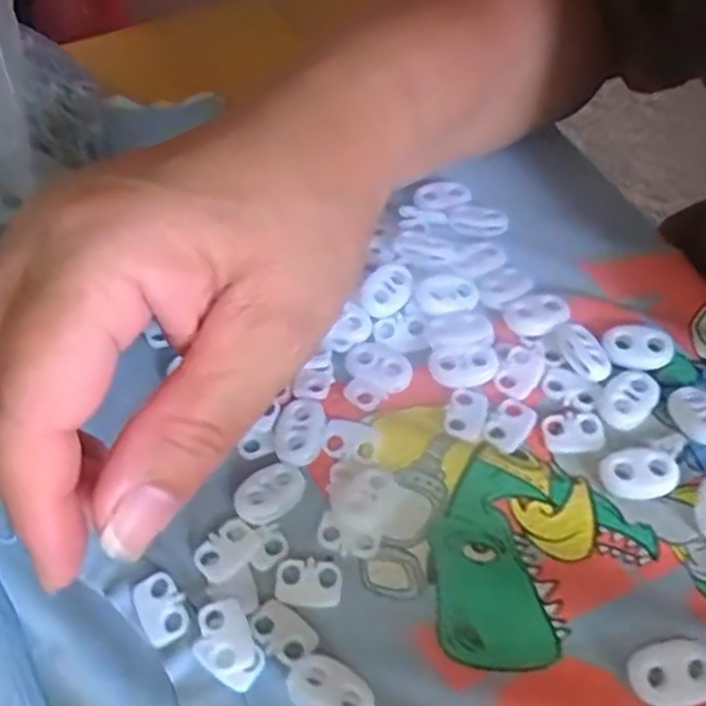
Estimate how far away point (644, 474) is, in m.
0.22
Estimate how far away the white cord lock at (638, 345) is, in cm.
24.4
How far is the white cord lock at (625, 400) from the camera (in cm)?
23.3
